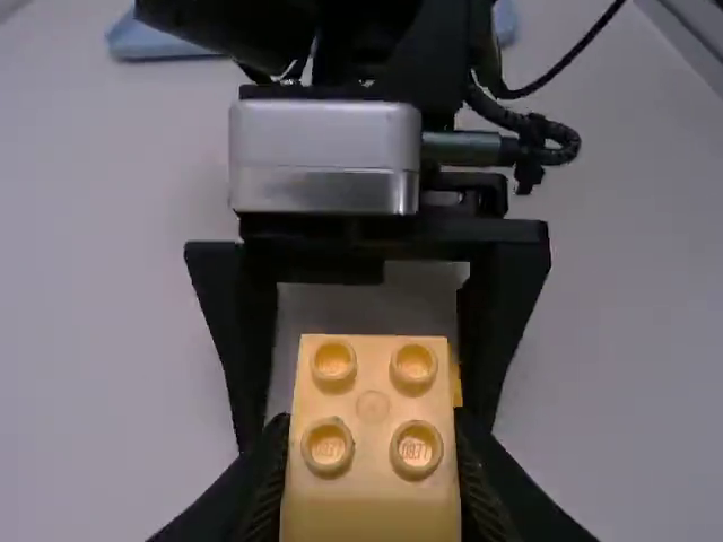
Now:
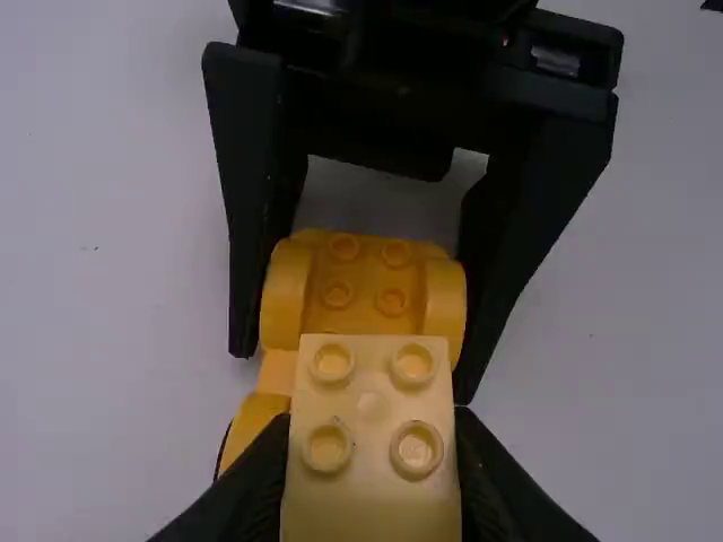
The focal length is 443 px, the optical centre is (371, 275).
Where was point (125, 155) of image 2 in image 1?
[153, 308]
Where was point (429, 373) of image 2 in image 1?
moved
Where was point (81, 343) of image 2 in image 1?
[139, 465]
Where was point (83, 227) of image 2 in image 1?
[129, 372]
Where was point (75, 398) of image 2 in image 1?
[139, 509]
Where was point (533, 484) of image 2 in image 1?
on the gripper
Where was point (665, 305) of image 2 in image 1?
[594, 349]
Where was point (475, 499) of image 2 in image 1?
on the gripper
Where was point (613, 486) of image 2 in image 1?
[570, 508]
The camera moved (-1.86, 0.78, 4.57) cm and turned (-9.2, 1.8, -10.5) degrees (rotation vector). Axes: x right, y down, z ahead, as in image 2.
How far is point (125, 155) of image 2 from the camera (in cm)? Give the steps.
Same point in image 1: (153, 308)
Lens distortion: small
Corrected for the turn = (153, 308) rotated by (9.2, -1.8, 10.5) degrees = (138, 194)
Shift in y = 194 - 155 = 39 px
Pixels from centre = 194 - 275 = -81 px
Depth = (focal length · move down - pixels from centre · move ahead) / shift = (443 · 0.78 - (-81) · 4.57) / 39 = (345.54 - (-370.17)) / 39 = 715.71 / 39 = 18.4 cm
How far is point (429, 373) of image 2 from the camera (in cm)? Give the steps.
Same point in image 1: it moved, so can't triangulate
Depth by eye ≈ 8.7 cm
